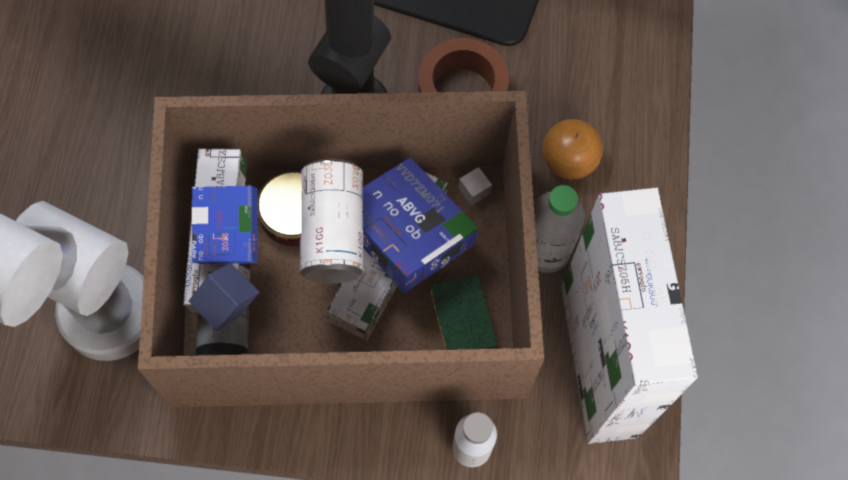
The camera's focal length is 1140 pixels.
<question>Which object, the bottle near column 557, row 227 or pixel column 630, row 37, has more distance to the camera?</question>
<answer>Pixel column 630, row 37.</answer>
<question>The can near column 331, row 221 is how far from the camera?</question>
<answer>119 cm.</answer>
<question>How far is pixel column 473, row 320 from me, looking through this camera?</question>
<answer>129 cm.</answer>
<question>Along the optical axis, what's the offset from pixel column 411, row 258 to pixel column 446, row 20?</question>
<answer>22 cm.</answer>
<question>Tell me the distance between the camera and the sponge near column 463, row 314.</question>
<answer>130 cm.</answer>
